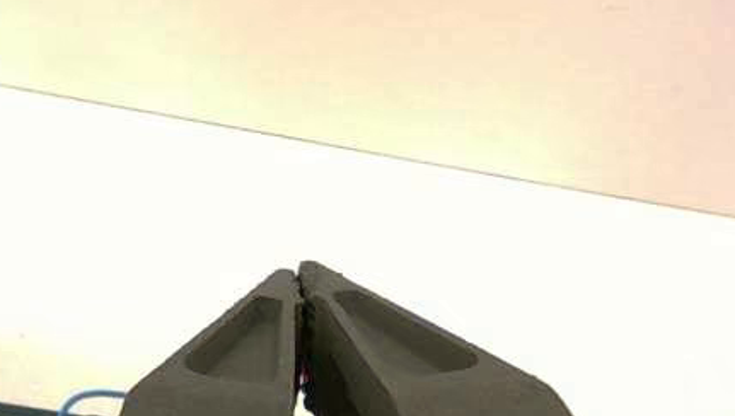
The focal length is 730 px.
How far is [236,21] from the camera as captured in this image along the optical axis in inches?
24.01

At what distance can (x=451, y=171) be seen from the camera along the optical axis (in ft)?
2.16

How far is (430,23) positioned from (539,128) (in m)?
0.13

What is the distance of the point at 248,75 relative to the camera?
2.122ft

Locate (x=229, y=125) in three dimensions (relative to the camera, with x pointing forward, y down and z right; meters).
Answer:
(0.692, -0.081, -0.135)

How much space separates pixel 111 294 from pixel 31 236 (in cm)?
10.4

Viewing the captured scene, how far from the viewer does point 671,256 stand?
0.60 m

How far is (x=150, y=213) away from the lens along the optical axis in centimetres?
60.8

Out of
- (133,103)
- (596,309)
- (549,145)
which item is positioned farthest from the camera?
(133,103)

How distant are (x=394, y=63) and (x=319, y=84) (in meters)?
0.07

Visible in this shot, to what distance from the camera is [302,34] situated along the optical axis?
60.4cm

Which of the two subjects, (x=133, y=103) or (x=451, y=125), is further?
(x=133, y=103)

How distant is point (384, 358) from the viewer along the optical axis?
0.10 metres

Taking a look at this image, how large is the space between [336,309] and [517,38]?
19.12 inches

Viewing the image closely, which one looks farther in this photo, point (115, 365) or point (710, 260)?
point (710, 260)

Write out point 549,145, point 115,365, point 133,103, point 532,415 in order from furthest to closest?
point 133,103 → point 549,145 → point 115,365 → point 532,415

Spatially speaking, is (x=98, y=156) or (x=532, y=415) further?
(x=98, y=156)

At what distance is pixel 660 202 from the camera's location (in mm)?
636

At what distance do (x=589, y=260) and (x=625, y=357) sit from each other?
86 mm

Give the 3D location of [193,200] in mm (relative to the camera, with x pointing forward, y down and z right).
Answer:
(621, -7, -153)

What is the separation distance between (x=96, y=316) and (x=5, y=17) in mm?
342

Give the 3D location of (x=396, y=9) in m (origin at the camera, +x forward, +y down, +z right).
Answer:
(0.568, -0.155, 0.021)

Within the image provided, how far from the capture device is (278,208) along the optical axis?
61.8 cm
